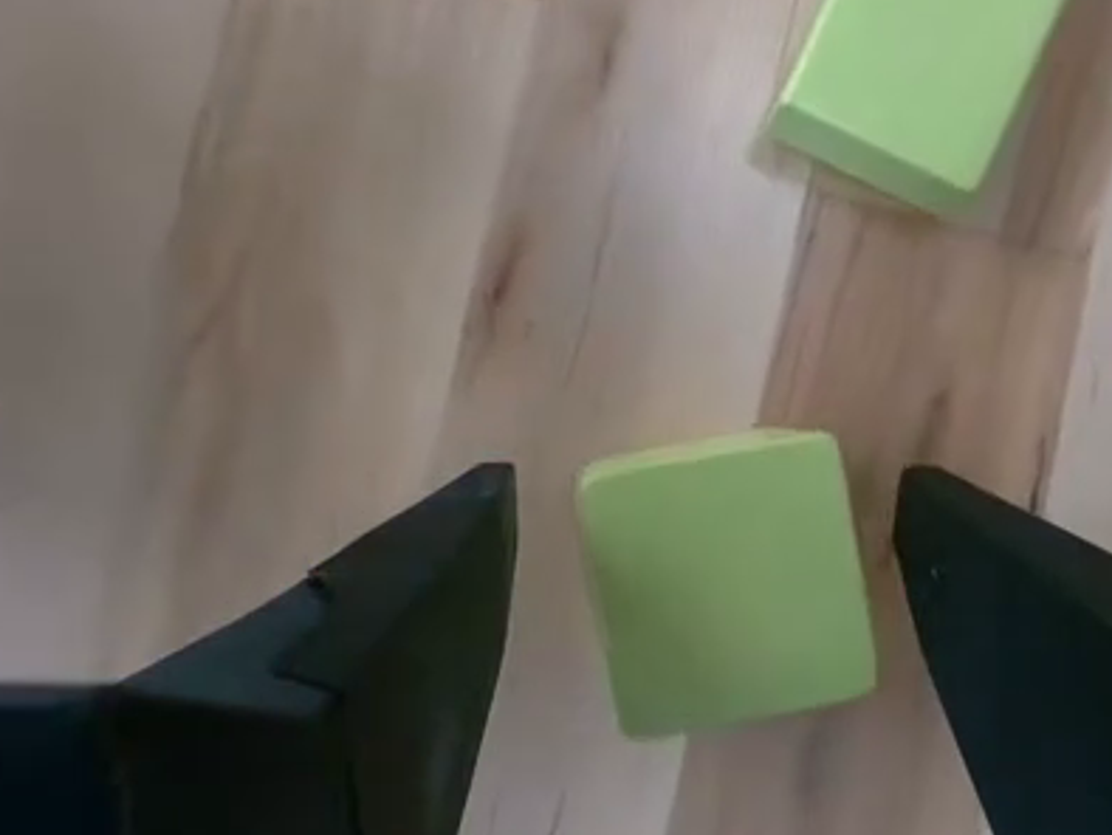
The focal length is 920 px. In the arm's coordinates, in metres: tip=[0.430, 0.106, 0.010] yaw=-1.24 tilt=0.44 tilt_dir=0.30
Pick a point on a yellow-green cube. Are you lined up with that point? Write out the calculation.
Yellow-green cube: pixel (726, 576)
Where the gripper would land: (725, 512)
Gap right in the image ≈ 0.000 m
Gap up in the image ≈ -0.006 m
Image right, in the arm's axes = (cos(yaw), sin(yaw)) = (cos(-1.24), sin(-1.24)) = (0.325, -0.946)
Image up, in the arm's axes = (-sin(yaw), cos(yaw)) = (0.946, 0.325)
Move = gap right × image right + gap up × image up = 0.000 × (0.325, -0.946) + (-0.006) × (0.946, 0.325) = (-0.006, -0.002) m
Goal = tip + move = (0.430, 0.106) + (-0.006, -0.002) = (0.424, 0.104) m
Distance to move = √((-0.006)² + (-0.002)²) = 0.006 m
Lined up (within 0.02 m)? 0.006 < 0.02, so yes
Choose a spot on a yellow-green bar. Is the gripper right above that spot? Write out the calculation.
Yellow-green bar: pixel (949, 7)
Where the gripper would land: (725, 512)
Gap right in the image ≈ 0.033 m
Gap up in the image ≈ 0.067 m
Image right, in the arm's axes = (cos(yaw), sin(yaw)) = (cos(-1.24), sin(-1.24)) = (0.325, -0.946)
Image up, in the arm's axes = (-sin(yaw), cos(yaw)) = (0.946, 0.325)
Move = gap right × image right + gap up × image up = 0.033 × (0.325, -0.946) + 0.067 × (0.946, 0.325) = (0.074, -0.009) m
Goal = tip + move = (0.430, 0.106) + (0.074, -0.009) = (0.504, 0.097) m
Distance to move = √(0.074² + (-0.009)²) = 0.075 m
Lined up (within 0.02 m)? 0.075 ≥ 0.02, so no
